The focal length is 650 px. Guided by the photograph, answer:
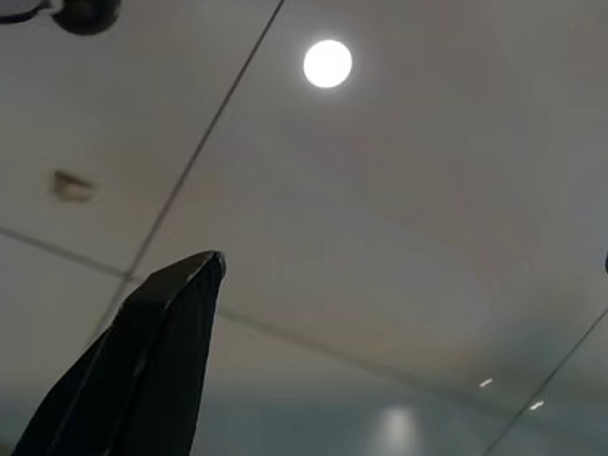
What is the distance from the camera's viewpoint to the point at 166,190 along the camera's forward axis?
2.399ft

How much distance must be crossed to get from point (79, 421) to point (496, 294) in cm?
84.3

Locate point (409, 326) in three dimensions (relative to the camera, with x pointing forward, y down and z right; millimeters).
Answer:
(872, 130, 141)

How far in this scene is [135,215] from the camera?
736 millimetres

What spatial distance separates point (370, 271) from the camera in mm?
826

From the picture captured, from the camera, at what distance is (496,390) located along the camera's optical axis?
943 millimetres

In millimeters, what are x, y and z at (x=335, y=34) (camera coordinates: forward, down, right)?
(683, -206, 34)

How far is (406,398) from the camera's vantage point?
0.932 meters

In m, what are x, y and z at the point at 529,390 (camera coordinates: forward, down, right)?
(0.951, 0.239, 0.333)

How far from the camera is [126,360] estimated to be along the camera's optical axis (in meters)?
0.081

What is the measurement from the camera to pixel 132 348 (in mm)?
83

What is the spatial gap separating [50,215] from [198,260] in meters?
0.668

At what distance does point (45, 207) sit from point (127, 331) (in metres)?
0.689

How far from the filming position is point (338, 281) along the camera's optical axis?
825 mm

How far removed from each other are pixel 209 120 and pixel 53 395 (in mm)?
639

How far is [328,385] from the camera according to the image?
908mm

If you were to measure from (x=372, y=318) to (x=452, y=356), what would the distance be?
13.9 centimetres

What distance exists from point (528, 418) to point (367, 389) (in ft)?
0.834
